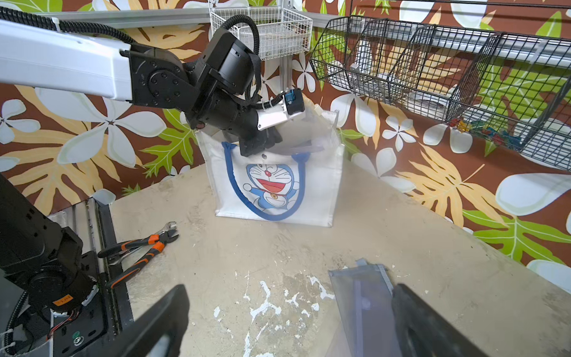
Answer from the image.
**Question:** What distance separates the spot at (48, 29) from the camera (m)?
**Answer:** Depth: 0.219 m.

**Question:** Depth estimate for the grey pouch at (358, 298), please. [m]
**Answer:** Somewhere near 0.429 m.

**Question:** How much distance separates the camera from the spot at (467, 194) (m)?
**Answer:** 0.529 m or so.

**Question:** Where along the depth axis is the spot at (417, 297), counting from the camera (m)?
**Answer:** Around 0.082 m.

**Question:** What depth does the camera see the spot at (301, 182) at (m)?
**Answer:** 0.437 m from the camera.

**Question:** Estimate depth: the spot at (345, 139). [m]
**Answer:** It's roughly 0.774 m from the lens.

